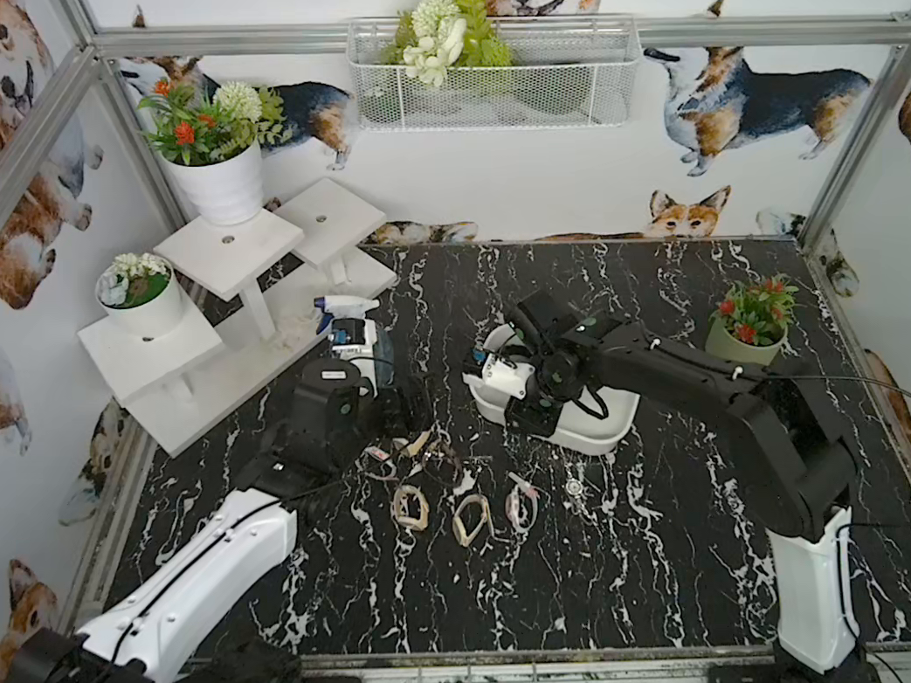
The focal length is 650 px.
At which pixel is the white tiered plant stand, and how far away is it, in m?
(258, 285), 1.013 m
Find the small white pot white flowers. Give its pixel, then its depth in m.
(140, 293), 0.859 m
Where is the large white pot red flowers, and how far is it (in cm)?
(210, 145), 86.1 cm
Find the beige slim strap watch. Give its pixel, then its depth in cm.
(466, 537), 85.7 cm
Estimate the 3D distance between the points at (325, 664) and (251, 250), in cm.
55.0
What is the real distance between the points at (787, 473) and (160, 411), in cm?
87.9
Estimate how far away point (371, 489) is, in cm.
93.6
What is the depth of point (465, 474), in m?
0.944
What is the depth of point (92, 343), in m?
0.906
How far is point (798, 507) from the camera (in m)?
0.530
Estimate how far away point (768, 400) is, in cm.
57.4
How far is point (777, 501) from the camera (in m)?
0.537
